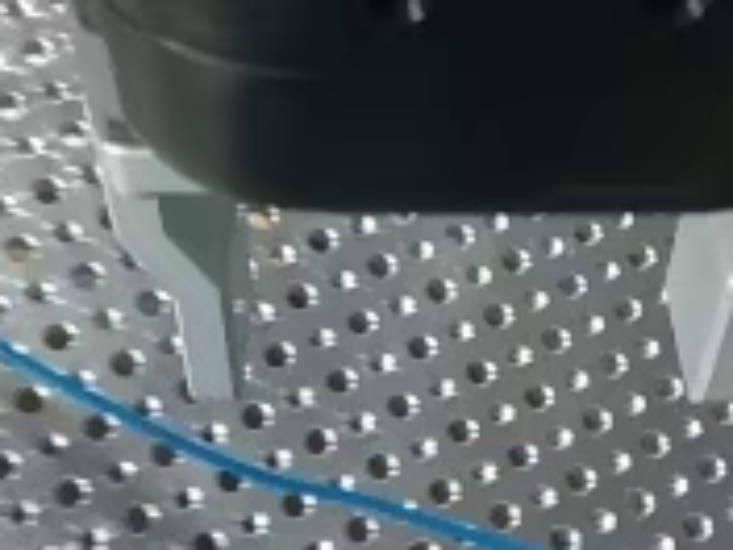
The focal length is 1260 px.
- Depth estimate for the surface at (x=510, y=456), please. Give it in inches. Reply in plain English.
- In this image, the depth of the surface at (x=510, y=456) is roughly 15.3 in.
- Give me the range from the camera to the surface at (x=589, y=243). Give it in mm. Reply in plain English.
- From where the picture was taken, the surface at (x=589, y=243) is about 412 mm away.
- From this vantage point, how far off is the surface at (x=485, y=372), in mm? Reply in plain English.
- The depth of the surface at (x=485, y=372) is 391 mm.
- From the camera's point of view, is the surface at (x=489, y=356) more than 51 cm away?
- No
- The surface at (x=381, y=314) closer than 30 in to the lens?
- Yes
